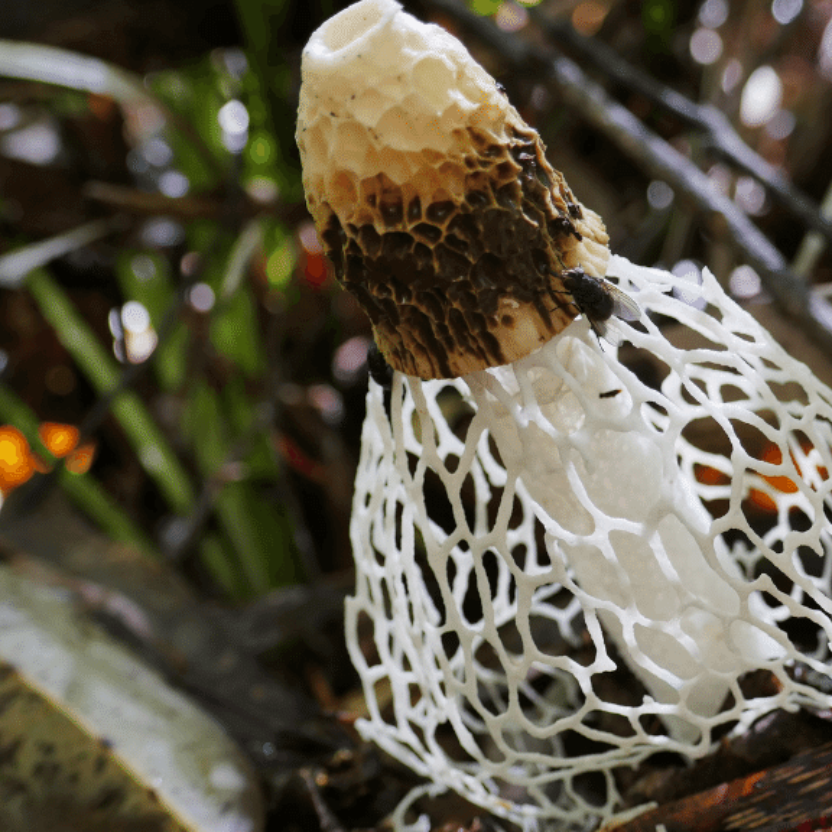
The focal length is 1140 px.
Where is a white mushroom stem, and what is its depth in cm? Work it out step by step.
Location: (627, 522)
Edge pixels: (529, 357), (725, 699)
Apparent size = sqrt((725 - 529)^2 + (699 - 357)^2) = 394 px
Physical size ≈ 8.2 cm
Distance from the camera = focal length * physical size / apparent size = 1140 * 8.2 / 394 = 23.7 cm
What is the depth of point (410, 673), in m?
0.251
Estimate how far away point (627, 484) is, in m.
0.240
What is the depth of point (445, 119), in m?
0.197
